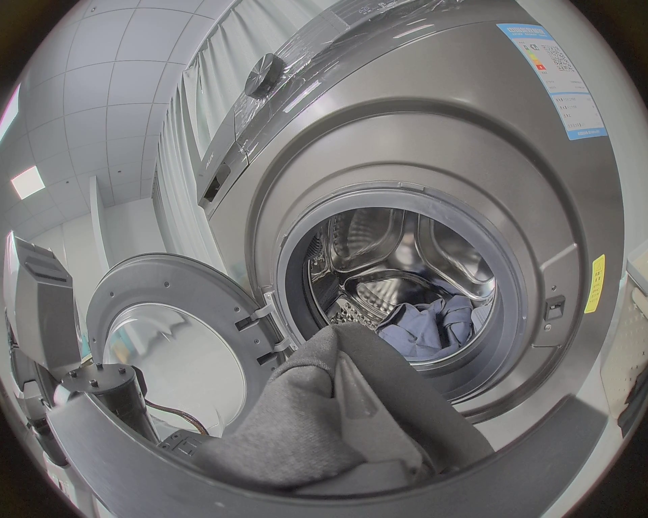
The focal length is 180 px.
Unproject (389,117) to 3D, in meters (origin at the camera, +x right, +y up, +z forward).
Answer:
(0.054, 0.115, 0.114)

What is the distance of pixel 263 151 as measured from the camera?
0.185 meters

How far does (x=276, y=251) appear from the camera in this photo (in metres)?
0.248

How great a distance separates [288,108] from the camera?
14.6 centimetres

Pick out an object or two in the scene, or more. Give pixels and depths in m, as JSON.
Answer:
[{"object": "drum", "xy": [379, 249], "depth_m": 0.454}]

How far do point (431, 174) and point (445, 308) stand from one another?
0.361 meters

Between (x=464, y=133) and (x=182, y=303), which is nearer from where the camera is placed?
(x=464, y=133)

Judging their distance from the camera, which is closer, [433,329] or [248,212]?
[248,212]

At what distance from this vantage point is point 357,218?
0.473 metres

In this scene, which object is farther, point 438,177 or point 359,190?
point 359,190

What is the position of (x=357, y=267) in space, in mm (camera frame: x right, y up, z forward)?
(99, -27, 514)

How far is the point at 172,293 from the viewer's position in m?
0.230

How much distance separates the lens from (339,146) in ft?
0.488

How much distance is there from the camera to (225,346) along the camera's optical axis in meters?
0.259

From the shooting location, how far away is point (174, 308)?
23.1 cm

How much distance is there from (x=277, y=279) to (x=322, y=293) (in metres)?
0.258

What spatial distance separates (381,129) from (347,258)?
0.424 metres

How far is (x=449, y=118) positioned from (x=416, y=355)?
0.355 m
